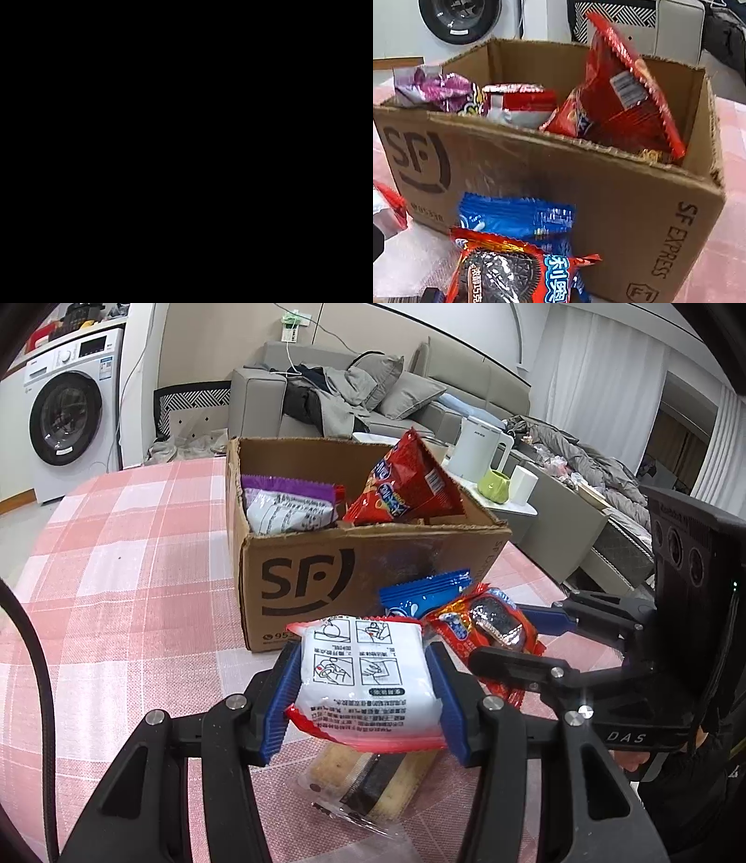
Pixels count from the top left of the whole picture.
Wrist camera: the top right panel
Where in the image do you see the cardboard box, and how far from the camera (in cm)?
[618, 210], 15.7 cm

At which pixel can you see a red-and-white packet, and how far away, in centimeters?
(520, 98), 24.2 centimeters

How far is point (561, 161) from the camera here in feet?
0.51

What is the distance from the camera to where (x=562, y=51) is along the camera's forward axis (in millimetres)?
328

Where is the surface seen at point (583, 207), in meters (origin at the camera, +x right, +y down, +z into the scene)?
(0.012, 0.028, 0.164)

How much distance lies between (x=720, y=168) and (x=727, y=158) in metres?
0.26

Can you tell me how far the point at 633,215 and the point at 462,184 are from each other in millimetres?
103

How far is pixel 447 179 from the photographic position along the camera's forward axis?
194 millimetres

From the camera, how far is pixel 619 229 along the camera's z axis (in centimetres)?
16.2

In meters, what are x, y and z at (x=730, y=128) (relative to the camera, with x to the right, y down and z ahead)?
(0.246, -0.043, 0.426)

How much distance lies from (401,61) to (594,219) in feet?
7.75

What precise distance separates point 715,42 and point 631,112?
1.37 meters

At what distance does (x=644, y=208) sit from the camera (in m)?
0.15

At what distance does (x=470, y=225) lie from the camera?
12.5cm

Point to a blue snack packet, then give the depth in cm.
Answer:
[517,216], 13.1 cm

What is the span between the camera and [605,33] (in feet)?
0.58

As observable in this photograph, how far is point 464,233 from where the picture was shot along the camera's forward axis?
12.3 cm

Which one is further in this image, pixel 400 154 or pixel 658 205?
pixel 400 154

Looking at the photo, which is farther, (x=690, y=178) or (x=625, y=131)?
(x=625, y=131)
